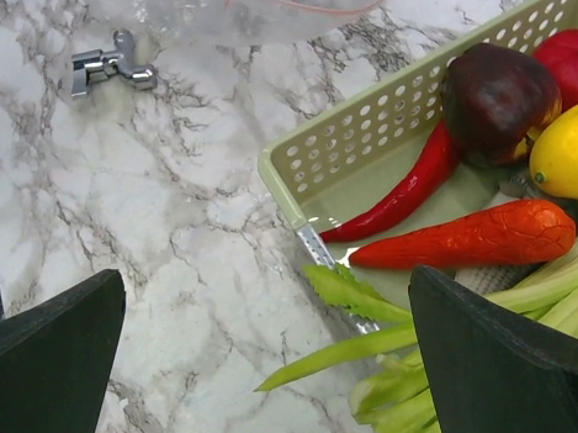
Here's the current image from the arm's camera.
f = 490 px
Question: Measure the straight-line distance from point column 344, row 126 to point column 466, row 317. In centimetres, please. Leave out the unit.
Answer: 25.4

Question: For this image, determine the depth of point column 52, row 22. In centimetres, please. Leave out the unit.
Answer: 54.6

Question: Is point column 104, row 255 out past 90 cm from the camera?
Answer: no

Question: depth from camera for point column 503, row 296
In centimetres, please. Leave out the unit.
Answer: 26.1

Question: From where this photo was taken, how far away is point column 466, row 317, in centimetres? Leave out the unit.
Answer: 10.1

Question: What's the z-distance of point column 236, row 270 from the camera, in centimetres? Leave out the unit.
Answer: 37.7

